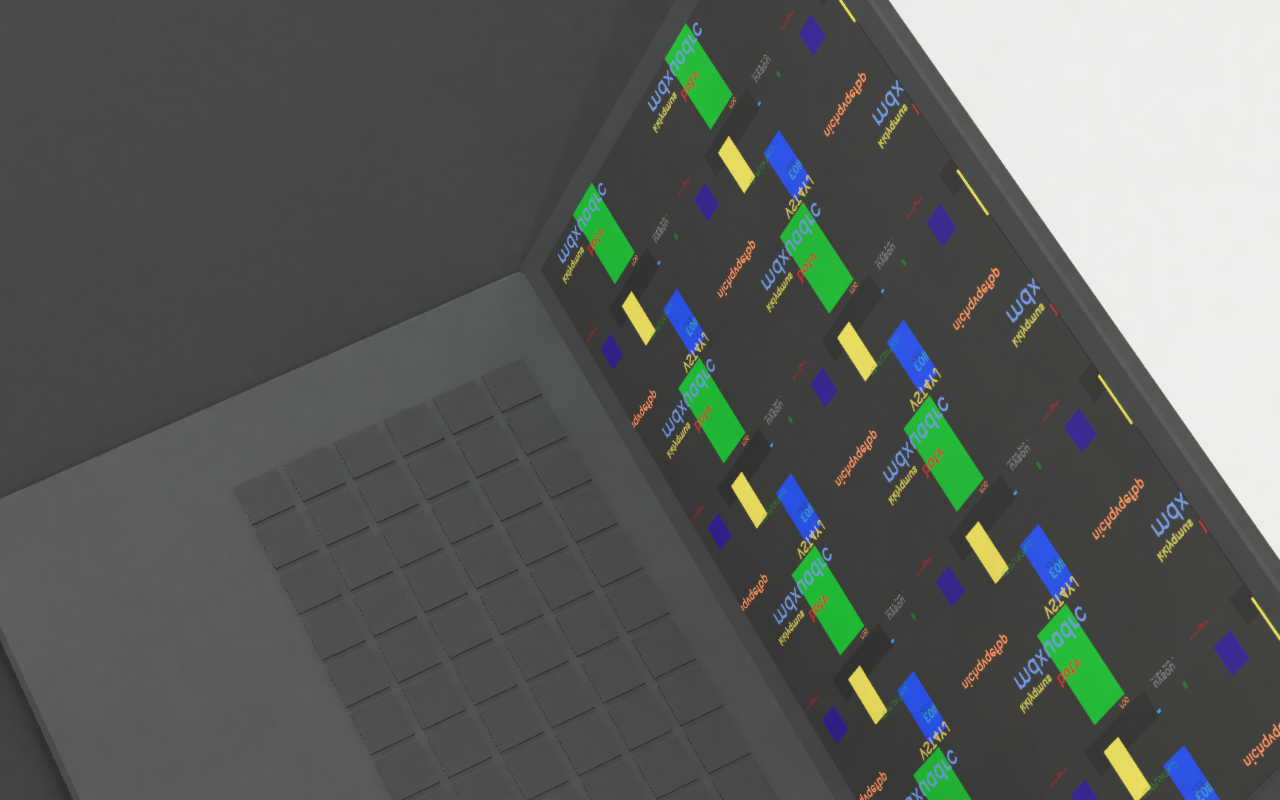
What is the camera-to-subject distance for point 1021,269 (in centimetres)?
84.3

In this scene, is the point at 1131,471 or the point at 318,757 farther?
the point at 318,757

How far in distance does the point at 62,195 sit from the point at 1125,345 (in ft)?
1.425

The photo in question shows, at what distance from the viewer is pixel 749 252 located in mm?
940

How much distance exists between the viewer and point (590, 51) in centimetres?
110.5

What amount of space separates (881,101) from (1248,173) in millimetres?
996

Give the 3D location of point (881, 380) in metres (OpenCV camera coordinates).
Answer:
(0.075, -0.006, 0.898)

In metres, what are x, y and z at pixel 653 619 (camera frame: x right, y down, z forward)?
(0.005, 0.074, 0.976)

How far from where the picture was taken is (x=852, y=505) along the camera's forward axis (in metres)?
0.918

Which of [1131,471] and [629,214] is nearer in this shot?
[1131,471]

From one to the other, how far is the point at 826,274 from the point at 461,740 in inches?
7.73

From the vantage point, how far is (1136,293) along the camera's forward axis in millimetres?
1782

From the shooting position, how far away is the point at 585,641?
3.190 feet

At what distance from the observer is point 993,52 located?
186.9cm

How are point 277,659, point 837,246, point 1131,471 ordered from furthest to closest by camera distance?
point 277,659 → point 837,246 → point 1131,471

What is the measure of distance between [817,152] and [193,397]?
259 mm

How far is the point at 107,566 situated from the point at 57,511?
0.092 ft

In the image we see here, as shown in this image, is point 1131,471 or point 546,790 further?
point 546,790

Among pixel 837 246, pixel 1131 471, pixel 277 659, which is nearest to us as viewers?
pixel 1131 471

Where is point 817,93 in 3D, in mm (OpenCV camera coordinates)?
(55, -95, 903)

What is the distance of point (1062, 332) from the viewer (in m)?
0.834

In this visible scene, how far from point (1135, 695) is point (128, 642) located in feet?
1.126

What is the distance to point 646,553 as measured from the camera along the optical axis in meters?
0.989
